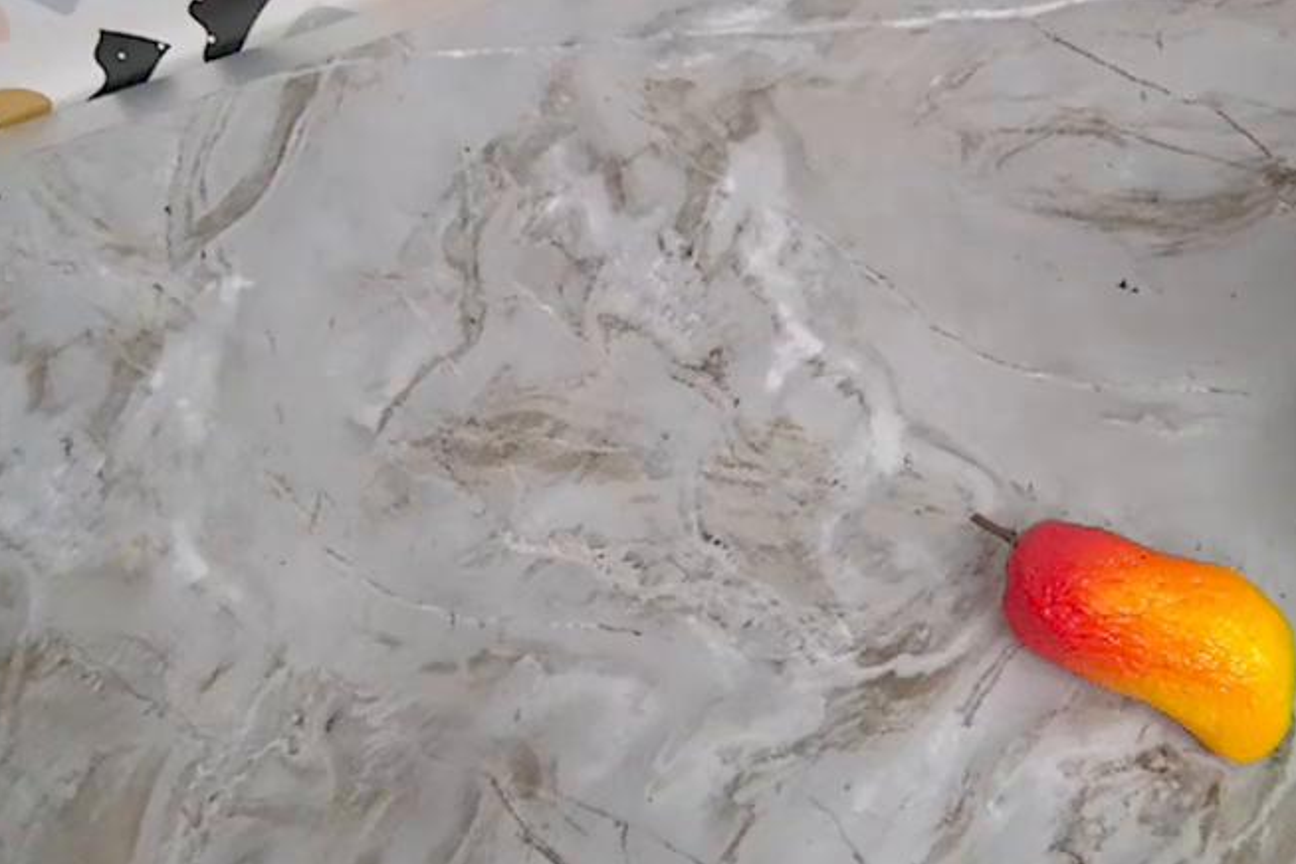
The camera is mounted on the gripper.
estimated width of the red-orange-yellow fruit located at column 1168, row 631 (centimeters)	3.7
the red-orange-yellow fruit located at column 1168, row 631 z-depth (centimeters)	34.3
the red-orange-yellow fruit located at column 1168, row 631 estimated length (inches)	3.1
